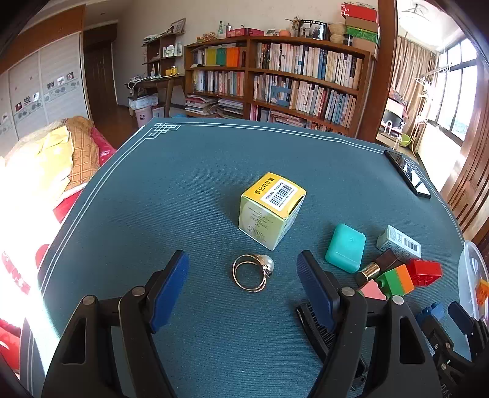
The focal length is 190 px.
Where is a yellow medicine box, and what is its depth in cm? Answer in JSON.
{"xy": [270, 205], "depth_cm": 15.1}
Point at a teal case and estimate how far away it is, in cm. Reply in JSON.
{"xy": [345, 250], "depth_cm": 16.4}
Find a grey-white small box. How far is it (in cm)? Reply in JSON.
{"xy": [396, 242], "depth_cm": 15.9}
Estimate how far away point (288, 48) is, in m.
0.884
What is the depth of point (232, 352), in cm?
11.3
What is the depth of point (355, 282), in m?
0.154
